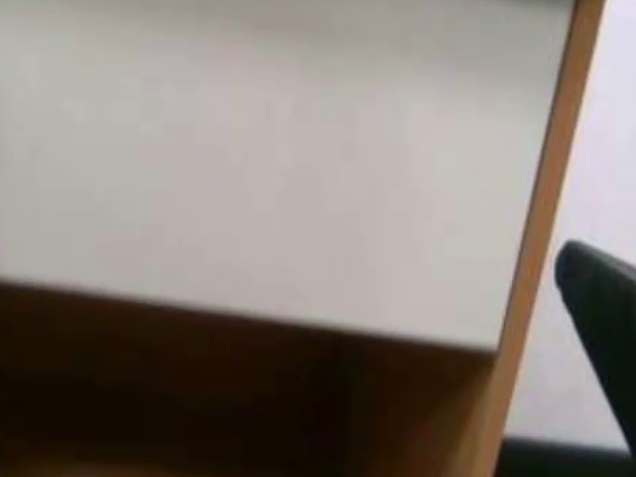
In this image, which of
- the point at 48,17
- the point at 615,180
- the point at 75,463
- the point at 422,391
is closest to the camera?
the point at 48,17

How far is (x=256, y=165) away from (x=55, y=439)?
1.220 ft

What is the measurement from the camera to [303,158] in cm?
30.1

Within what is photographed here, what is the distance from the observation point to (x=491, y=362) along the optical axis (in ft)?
1.14

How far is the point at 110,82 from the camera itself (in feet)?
0.91

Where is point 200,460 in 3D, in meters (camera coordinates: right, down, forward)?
(-0.103, 0.146, 0.591)

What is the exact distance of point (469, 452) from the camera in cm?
36.4

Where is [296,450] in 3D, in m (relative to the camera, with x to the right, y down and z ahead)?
(-0.022, 0.145, 0.628)

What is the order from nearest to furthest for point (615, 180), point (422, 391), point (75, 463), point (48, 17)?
point (48, 17)
point (422, 391)
point (75, 463)
point (615, 180)

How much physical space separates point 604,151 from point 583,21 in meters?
0.42

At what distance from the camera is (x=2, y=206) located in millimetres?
287

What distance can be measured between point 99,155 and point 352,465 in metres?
0.35

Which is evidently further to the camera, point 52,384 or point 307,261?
point 52,384

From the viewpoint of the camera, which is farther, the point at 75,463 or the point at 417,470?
the point at 75,463

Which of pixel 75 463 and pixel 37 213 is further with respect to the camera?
pixel 75 463

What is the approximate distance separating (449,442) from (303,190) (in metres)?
0.15

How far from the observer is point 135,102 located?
11.08 inches

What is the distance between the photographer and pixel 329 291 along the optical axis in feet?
1.06

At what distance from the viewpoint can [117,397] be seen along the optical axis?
62.9cm

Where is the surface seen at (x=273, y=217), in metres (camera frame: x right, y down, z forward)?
(-0.021, -0.007, 0.307)

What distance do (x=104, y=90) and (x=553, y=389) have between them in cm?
60.5

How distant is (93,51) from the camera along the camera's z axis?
0.892 feet
